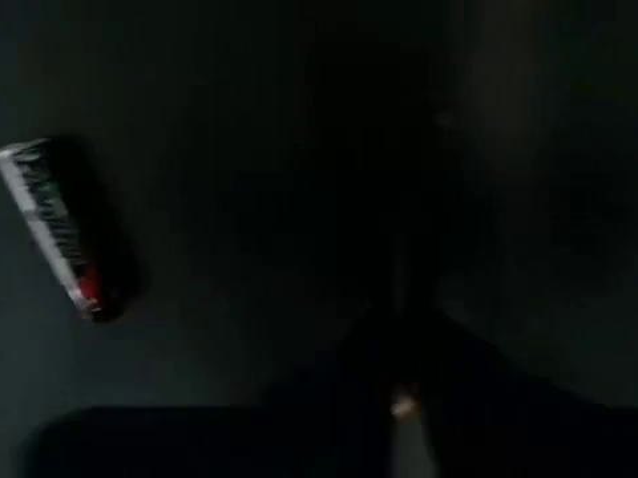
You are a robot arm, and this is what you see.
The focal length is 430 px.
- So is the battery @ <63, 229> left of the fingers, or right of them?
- left
